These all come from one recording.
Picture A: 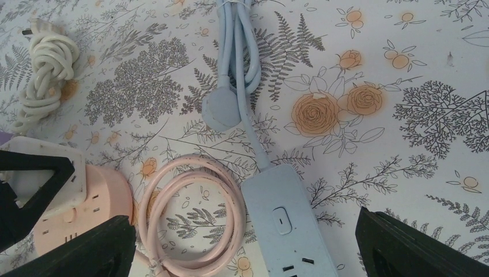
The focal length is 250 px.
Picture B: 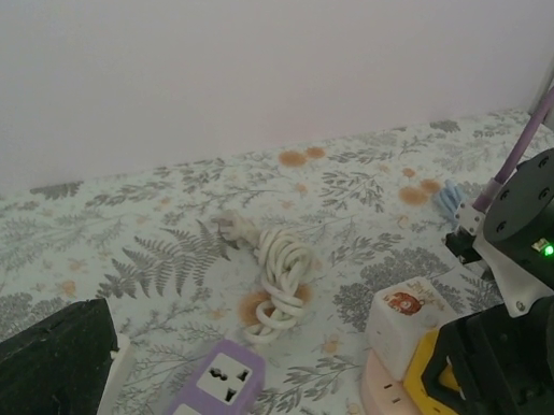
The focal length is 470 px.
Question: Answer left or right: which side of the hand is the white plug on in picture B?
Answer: right

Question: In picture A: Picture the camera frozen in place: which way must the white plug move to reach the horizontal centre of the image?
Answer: right

